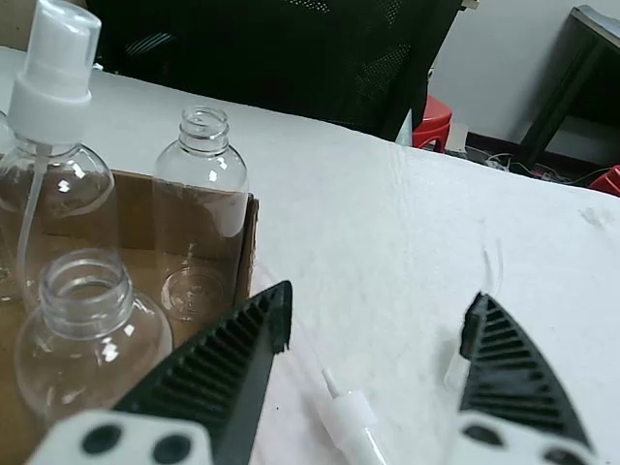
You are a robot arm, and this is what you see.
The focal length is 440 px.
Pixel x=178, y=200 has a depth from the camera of 18 cm.
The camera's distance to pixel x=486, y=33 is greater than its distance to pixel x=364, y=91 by 110 cm.
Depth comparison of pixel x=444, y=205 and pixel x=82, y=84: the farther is pixel x=444, y=205.
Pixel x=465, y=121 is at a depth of 187 cm.
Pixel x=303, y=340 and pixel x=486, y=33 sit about 174 cm from each other.
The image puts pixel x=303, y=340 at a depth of 24 cm.
